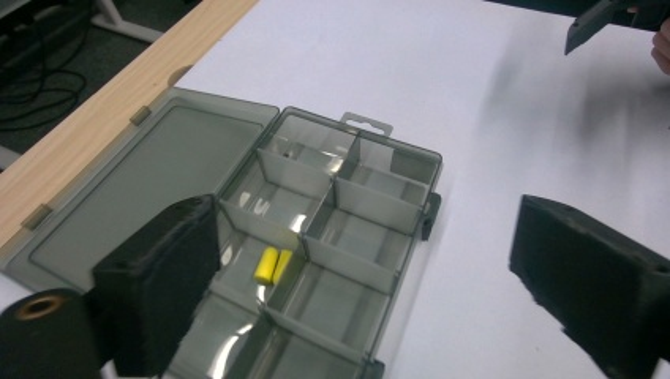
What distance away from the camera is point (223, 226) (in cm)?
26.5

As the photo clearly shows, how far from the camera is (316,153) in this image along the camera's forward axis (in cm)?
30.3

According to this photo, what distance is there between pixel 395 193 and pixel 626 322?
0.722ft

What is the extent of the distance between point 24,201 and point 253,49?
0.27 metres

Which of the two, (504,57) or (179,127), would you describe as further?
(504,57)

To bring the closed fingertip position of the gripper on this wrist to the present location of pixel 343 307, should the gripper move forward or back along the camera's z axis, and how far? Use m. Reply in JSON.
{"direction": "forward", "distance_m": 0.120}

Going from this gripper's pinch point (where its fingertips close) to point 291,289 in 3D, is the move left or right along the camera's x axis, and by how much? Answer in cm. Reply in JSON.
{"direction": "left", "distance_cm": 4.0}

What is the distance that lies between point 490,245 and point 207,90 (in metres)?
0.30

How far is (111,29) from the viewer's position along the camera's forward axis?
1776 millimetres

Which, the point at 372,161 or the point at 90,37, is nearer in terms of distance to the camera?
the point at 372,161

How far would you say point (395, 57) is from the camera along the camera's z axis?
37.6 centimetres

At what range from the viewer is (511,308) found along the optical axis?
0.764ft

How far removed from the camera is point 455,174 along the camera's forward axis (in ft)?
0.96

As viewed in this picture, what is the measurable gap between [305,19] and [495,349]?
0.39 meters

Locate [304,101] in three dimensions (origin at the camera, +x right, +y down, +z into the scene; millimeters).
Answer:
(-31, -88, 343)

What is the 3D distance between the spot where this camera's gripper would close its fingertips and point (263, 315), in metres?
0.12

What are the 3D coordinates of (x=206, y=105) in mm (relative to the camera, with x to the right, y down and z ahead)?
(-123, -81, 325)

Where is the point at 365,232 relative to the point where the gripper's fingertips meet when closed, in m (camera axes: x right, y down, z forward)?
(0.014, 0.025, 0.149)

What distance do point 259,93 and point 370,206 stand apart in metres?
0.18

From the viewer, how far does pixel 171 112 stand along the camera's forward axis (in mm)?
331

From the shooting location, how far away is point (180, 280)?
0.07 meters

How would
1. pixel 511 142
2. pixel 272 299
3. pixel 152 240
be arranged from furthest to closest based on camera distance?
pixel 511 142, pixel 272 299, pixel 152 240

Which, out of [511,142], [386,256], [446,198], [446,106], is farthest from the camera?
[446,106]

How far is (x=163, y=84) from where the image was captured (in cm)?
39.2

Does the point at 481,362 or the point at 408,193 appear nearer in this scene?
the point at 481,362

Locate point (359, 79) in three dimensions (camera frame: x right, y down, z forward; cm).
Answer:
(2.5, -11.5, 35.8)

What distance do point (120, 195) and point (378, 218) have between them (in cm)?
21.3
